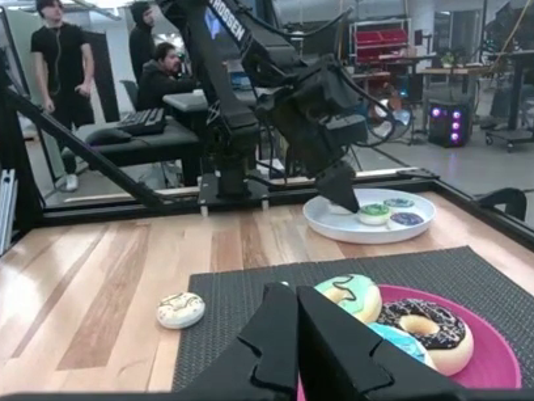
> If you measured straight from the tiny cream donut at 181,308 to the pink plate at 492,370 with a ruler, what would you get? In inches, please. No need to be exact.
11 in
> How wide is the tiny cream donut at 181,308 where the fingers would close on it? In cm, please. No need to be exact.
5 cm
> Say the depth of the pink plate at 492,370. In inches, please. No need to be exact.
12 in
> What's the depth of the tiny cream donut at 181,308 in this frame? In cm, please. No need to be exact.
43 cm
